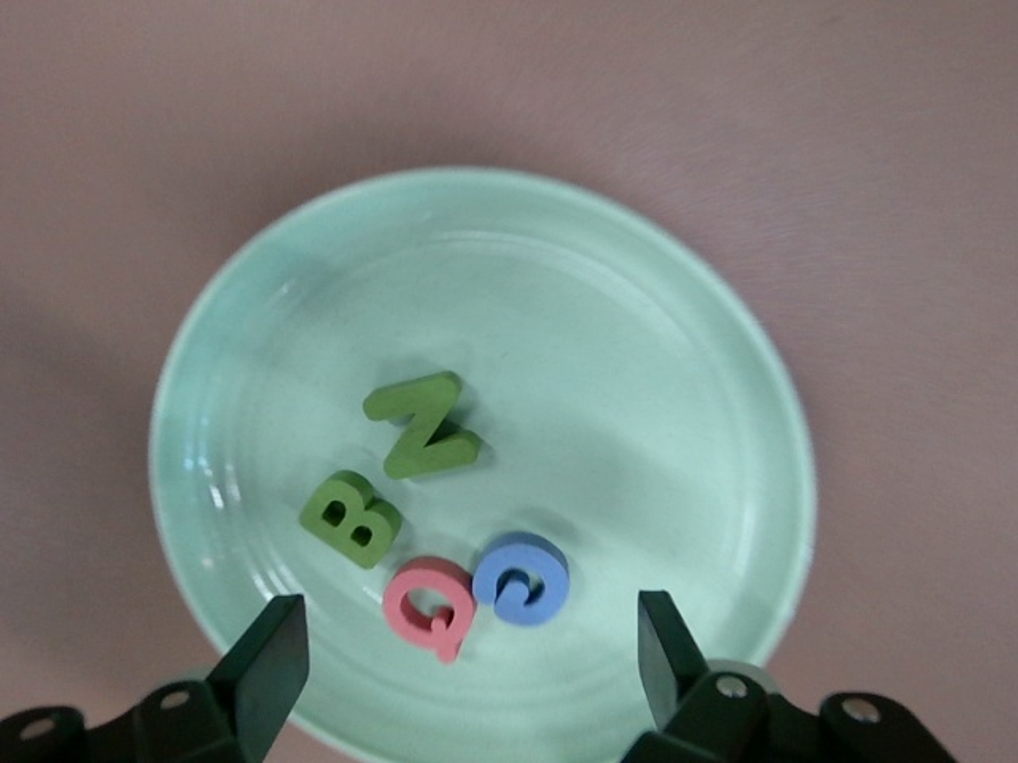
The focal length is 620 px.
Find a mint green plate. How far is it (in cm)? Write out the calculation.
Pixel: (477, 318)
Endpoints: (150, 466), (813, 466)
Apparent span = 813 - 150 = 663 px
True span ~ 19.4 cm
Depth = focal length * true span / apparent span = 620 * 19.4 / 663 = 18.1 cm
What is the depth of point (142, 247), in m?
0.20
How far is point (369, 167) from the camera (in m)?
0.18
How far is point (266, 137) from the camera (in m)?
0.19
